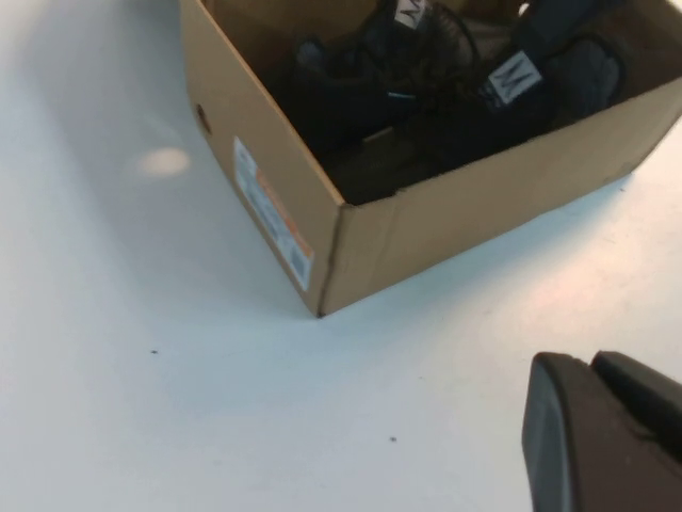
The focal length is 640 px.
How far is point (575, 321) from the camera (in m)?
0.468
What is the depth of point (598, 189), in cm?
54.0
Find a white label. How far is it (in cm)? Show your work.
Position in the image: (517, 75)
Edges: (504, 63), (524, 91)
Apparent size = sqrt((524 - 504)**2 + (91 - 63)**2) = 34 px
Actual size ~ 2.4 cm
Depth = focal length * actual size / apparent size = 640 * 2.4 / 34 = 45.2 cm
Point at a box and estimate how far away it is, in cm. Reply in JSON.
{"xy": [342, 251], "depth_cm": 36.7}
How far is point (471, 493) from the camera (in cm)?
39.2
